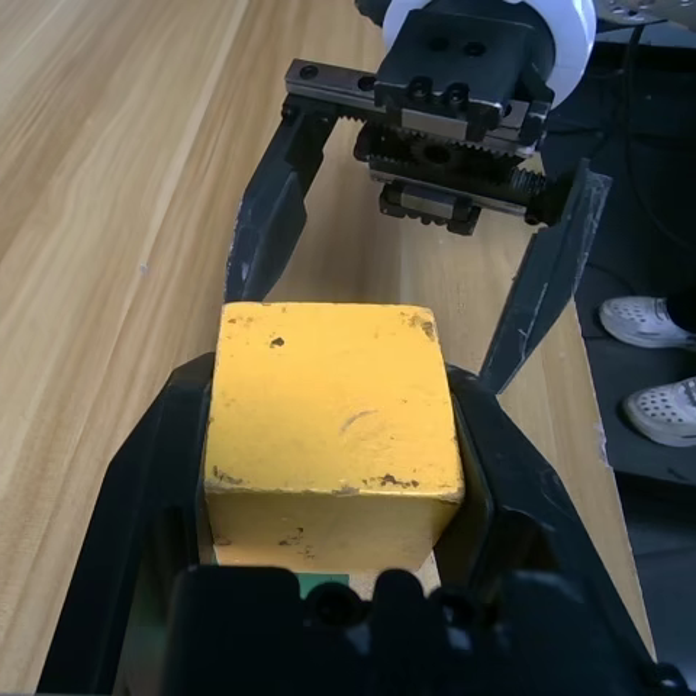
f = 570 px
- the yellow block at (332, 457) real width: 4.0 centimeters
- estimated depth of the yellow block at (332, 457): 8.9 centimeters
